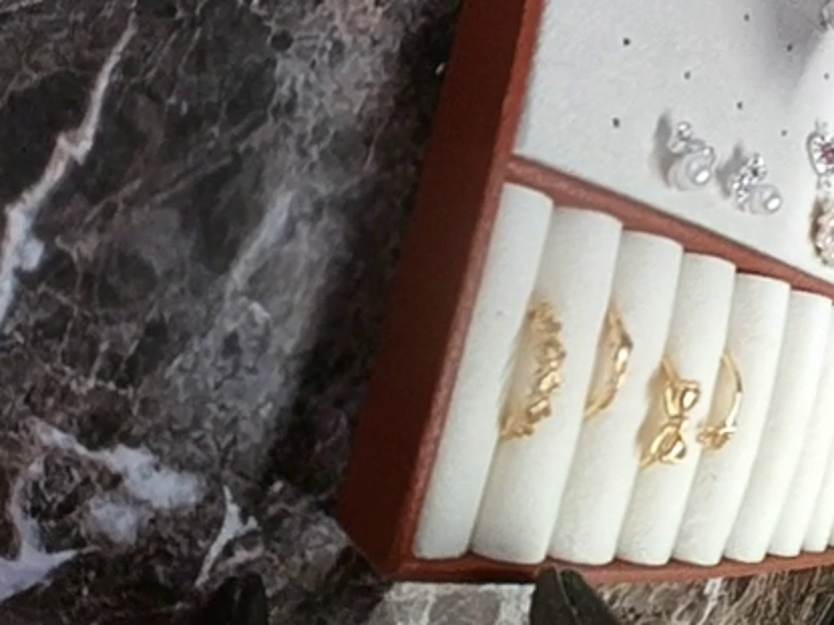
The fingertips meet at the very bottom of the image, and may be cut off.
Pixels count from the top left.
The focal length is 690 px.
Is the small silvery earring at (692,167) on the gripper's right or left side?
right

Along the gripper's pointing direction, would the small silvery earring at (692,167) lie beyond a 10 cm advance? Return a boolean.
False

